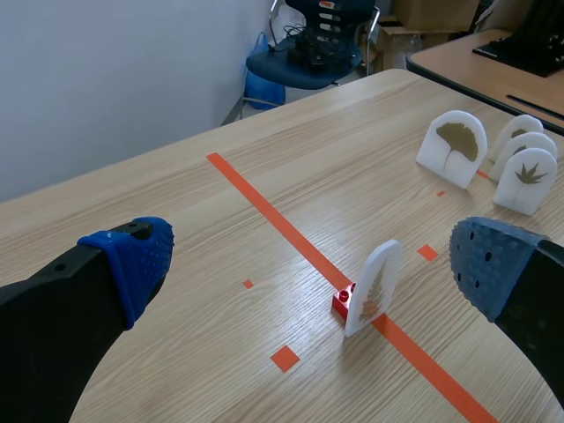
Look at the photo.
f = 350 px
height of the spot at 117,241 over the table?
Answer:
25.4 centimeters
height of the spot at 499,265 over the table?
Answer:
25.1 centimeters
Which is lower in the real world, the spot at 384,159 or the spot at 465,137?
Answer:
The spot at 384,159
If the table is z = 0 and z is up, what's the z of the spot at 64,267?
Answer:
25.8 centimeters
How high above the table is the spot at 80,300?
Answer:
25.3 centimeters
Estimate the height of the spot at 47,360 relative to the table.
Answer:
25.3 centimeters
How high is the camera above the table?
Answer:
32.1 centimeters
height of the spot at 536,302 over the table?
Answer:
25.3 centimeters
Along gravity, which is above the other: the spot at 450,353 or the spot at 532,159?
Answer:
The spot at 532,159
